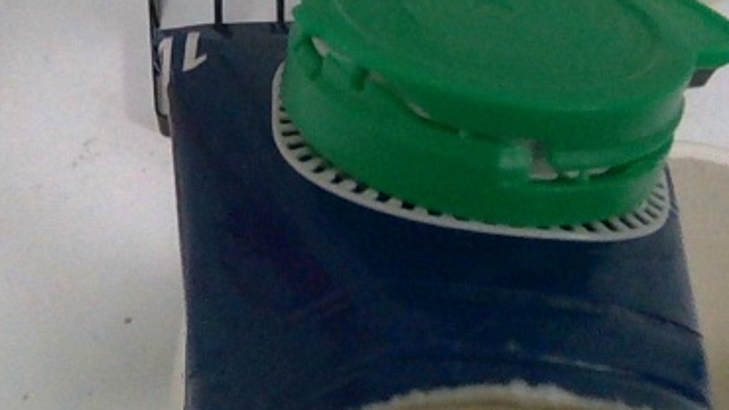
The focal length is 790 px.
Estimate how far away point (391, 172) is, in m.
0.073
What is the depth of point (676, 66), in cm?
7.7
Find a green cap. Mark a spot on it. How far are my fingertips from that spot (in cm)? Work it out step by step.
Where the fingertips would meet: at (356, 280), depth ≈ 10.2 cm
Green cap: at (487, 83), depth ≈ 7.1 cm
Forward = object depth − fingertip depth = 7.1 − 10.2 = -3.1 cm
Right of the fingertips ≈ 0.9 cm
Down from the fingertips ≈ -2.4 cm
Distance = √(forward² + right² + down²) = √((-3.1)² + 0.9² + (-2.4)²) = 4.0 cm
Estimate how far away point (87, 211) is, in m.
0.283
